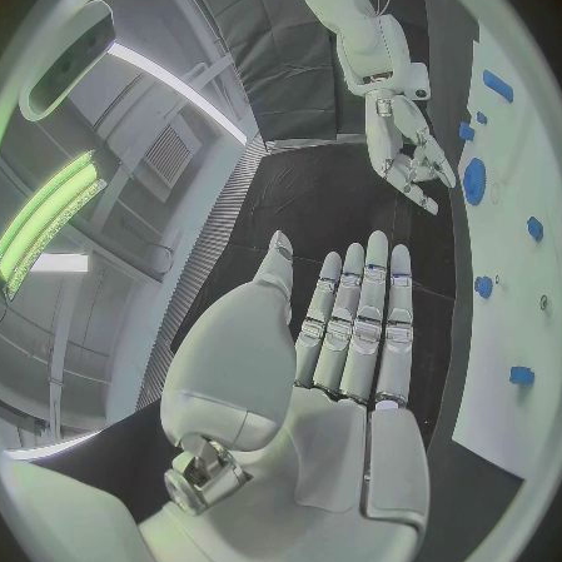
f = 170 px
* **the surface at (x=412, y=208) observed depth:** 696 millimetres
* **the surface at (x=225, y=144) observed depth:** 2059 millimetres
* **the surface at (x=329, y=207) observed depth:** 933 millimetres
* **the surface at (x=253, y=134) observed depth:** 1869 millimetres
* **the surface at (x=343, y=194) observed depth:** 915 millimetres
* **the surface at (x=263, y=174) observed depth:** 1347 millimetres
